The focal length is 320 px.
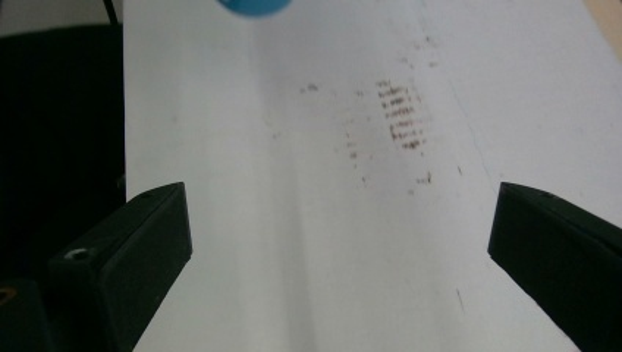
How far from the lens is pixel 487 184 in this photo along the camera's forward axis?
0.913 feet

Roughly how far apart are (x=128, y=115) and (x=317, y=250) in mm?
193

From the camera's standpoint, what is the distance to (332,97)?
0.956ft

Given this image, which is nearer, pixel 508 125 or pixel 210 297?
pixel 210 297

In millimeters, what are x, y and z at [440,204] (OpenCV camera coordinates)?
(109, 24, 267)

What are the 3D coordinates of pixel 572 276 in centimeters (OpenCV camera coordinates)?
(5.6, 2.2, 6.8)

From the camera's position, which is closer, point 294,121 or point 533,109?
point 294,121

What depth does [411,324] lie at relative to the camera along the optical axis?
23.3 centimetres

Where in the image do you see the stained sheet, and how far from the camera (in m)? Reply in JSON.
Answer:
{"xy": [294, 182], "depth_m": 0.261}

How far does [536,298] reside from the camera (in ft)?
0.26

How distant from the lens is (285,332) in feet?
0.73

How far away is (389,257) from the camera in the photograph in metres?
0.25

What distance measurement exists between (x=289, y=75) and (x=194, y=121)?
0.10 m

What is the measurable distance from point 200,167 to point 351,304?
15.8cm

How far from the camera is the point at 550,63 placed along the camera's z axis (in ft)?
1.09

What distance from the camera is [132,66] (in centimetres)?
28.2

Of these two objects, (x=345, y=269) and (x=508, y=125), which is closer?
(x=345, y=269)

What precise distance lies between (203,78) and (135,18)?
0.310 ft
